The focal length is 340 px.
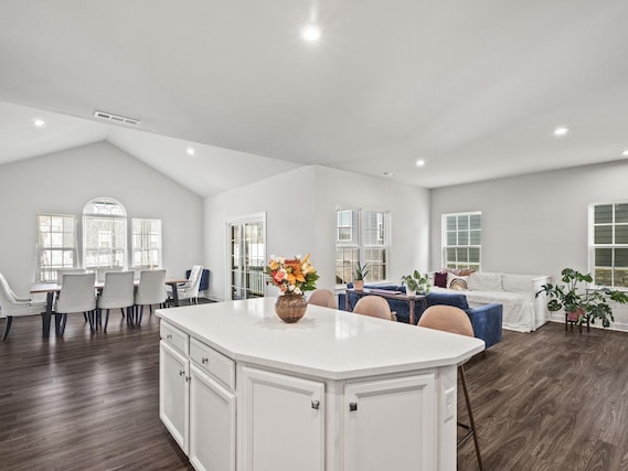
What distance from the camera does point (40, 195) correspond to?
23.8 ft

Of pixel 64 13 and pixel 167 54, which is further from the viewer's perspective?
pixel 167 54

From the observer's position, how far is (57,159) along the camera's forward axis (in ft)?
24.5

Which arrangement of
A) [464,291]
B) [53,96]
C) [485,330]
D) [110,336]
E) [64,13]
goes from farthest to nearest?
[464,291] > [110,336] > [485,330] > [53,96] > [64,13]

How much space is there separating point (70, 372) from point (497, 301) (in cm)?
592

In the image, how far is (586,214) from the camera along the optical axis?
5.73m

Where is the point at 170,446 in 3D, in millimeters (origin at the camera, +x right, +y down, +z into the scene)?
(-971, 1428, 2342)

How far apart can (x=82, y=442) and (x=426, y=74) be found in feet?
12.2

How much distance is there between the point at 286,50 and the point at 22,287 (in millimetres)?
7705

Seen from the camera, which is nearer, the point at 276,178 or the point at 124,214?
the point at 276,178

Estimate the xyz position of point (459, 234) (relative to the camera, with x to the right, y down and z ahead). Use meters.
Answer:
(3.21, -0.02, 7.56)

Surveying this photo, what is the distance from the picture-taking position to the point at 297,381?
1.44 meters

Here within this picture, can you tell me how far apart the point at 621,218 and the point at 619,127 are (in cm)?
229

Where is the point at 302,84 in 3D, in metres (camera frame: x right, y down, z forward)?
(-0.09, -1.28, 2.91)

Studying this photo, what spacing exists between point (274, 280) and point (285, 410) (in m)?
0.85

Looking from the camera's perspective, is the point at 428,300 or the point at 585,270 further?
the point at 585,270

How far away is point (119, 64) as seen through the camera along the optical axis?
255 cm

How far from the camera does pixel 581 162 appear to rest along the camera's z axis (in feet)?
18.3

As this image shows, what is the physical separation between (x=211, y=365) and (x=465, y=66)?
2733 millimetres

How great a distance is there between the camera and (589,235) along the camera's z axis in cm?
572

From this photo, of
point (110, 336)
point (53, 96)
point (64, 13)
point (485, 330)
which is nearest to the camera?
point (64, 13)

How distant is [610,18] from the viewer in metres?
2.09

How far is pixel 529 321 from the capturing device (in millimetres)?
5370
